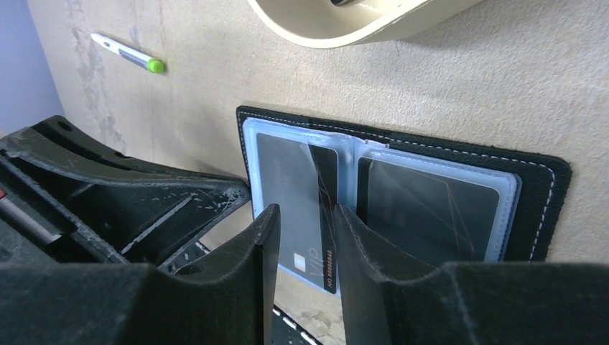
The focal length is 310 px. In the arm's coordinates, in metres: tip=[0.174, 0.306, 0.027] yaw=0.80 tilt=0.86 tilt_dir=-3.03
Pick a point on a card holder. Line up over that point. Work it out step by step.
Card holder: pixel (538, 188)
Spot straight below the gripper: (322, 201)
Error right in the image ~ 0.085 m
Error up in the image ~ 0.031 m
Image right, in the arm's axes = (cos(yaw), sin(yaw)) = (cos(0.80), sin(0.80)) = (0.697, 0.717)
Image up, in the arm's axes = (-sin(yaw), cos(yaw)) = (-0.717, 0.697)
Move = error right * image right + error up * image up = 0.085 * (0.697, 0.717) + 0.031 * (-0.717, 0.697) = (0.037, 0.083) m
Goal = tip + move = (0.174, 0.306) + (0.037, 0.083) = (0.211, 0.389) m
Length of the move = sqrt(0.037**2 + 0.083**2) = 0.091 m
Lined up before moving (within 0.02 m)? 0.091 >= 0.02, so no
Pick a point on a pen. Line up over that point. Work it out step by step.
Pen: pixel (129, 54)
Spot straight below the gripper: (322, 201)
Error right in the image ~ -0.195 m
Error up in the image ~ 0.069 m
Image right, in the arm's axes = (cos(yaw), sin(yaw)) = (cos(0.80), sin(0.80)) = (0.697, 0.717)
Image up, in the arm's axes = (-sin(yaw), cos(yaw)) = (-0.717, 0.697)
Move = error right * image right + error up * image up = -0.195 * (0.697, 0.717) + 0.069 * (-0.717, 0.697) = (-0.185, -0.092) m
Goal = tip + move = (0.174, 0.306) + (-0.185, -0.092) = (-0.011, 0.214) m
Length of the move = sqrt((-0.185)**2 + (-0.092)**2) = 0.207 m
Lined up before moving (within 0.02 m)? 0.207 >= 0.02, so no
